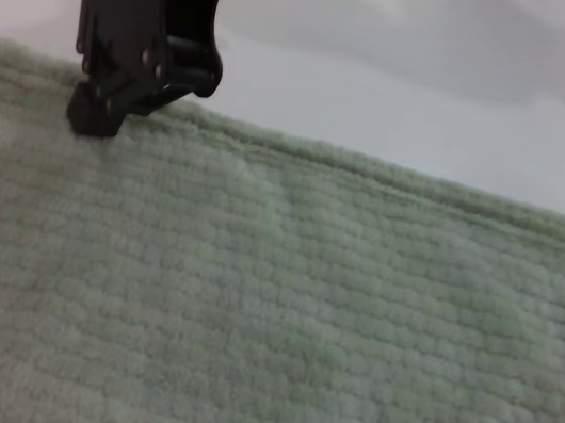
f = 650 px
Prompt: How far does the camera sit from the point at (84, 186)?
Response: about 27 cm

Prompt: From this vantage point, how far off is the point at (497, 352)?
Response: about 26 cm

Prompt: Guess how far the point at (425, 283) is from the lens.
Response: about 27 cm

